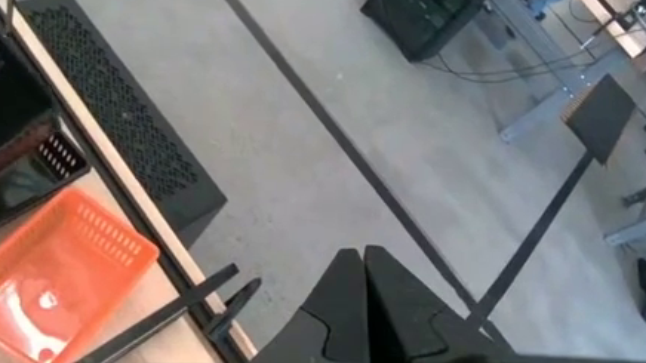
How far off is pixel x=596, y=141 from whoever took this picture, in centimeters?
about 353.0 cm
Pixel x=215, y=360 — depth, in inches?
about 21.4 in
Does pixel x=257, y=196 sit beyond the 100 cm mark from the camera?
yes
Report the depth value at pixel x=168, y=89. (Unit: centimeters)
about 181.0 cm
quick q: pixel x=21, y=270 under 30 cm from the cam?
no
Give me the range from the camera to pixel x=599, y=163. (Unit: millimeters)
about 3449 mm
